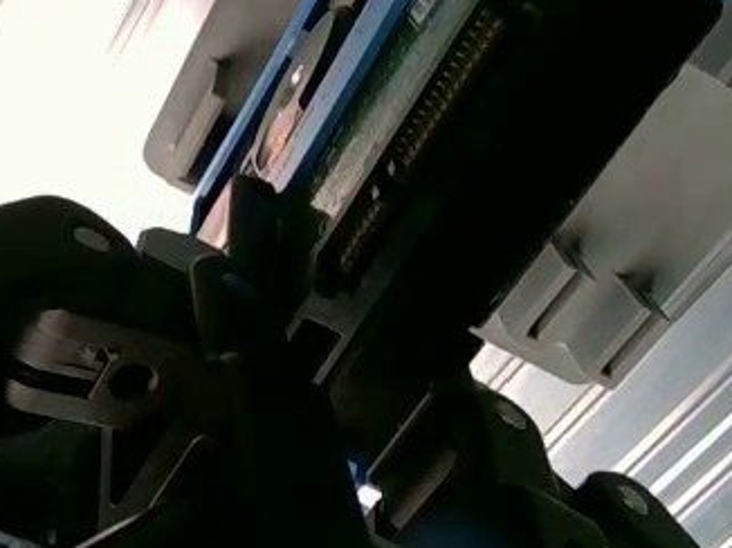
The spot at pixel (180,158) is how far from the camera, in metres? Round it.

Approximately 0.31 m.

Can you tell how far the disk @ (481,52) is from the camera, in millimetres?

The camera is 114 mm from the disk @ (481,52).

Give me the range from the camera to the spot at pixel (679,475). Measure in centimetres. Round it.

The depth is 42 cm.

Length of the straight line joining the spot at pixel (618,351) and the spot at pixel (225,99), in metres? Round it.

Best guess: 0.18 m.

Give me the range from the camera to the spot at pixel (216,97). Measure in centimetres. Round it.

Its depth is about 30 cm.

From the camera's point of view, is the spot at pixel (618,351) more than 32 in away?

nope

